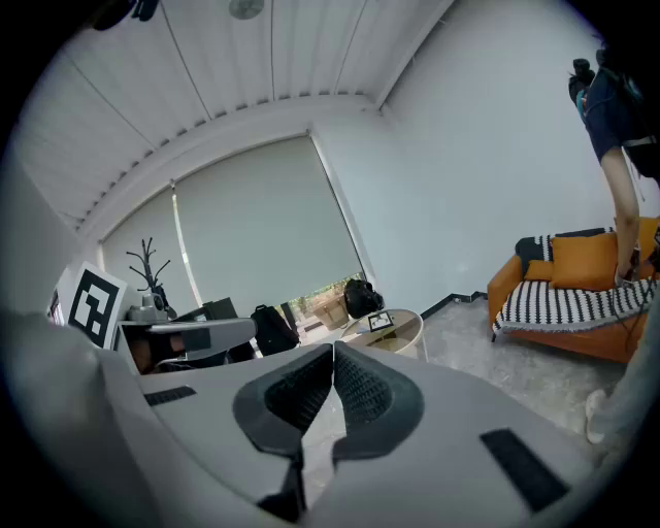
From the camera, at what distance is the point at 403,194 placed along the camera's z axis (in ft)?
5.449

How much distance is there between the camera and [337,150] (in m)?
1.504

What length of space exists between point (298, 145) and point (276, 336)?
219.0 cm

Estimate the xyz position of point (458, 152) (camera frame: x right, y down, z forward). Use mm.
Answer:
(1280, -1157, 1127)

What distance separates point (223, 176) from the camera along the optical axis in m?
1.449

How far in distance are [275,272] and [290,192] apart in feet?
2.964

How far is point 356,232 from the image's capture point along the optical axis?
161.6 centimetres

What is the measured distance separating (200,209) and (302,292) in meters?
1.505

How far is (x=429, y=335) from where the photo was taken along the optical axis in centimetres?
141.2

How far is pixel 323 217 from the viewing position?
1691mm

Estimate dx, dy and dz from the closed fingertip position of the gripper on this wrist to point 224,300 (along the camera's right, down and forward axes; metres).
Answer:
(-0.959, 0.263, 1.099)

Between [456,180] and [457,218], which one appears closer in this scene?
[456,180]

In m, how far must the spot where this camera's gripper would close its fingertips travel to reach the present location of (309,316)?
1.846

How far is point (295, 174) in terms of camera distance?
1.633 meters

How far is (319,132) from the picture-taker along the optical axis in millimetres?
1467

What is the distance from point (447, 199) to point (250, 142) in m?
2.413

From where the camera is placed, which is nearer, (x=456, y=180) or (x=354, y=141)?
(x=456, y=180)

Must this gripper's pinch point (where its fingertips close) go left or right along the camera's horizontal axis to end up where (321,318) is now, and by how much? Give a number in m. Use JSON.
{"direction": "left", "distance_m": 0.113}

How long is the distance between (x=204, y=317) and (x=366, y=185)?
1.899 meters

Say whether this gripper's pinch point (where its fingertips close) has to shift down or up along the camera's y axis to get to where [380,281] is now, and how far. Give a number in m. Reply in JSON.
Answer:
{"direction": "down", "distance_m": 0.112}

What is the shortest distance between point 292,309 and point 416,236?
1658 mm

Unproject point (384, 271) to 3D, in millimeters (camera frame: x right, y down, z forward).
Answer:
(529, 70, 1575)

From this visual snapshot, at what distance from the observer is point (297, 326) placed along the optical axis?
1554 millimetres

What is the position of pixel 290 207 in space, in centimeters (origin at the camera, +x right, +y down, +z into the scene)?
(-46.8, -62.6, 161.5)
